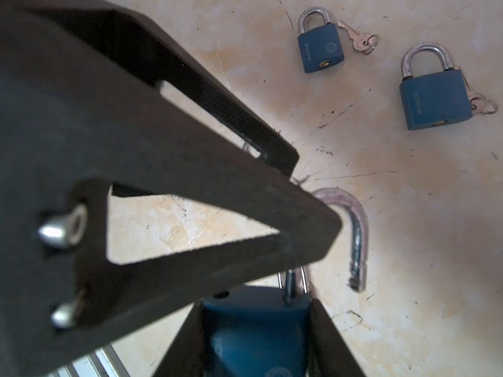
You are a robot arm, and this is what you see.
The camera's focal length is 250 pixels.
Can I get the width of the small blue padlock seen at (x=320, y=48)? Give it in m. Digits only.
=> 0.037
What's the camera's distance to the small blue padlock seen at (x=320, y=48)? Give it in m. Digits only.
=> 0.241
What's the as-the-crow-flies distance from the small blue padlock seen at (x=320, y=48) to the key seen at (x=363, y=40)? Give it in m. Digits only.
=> 0.042
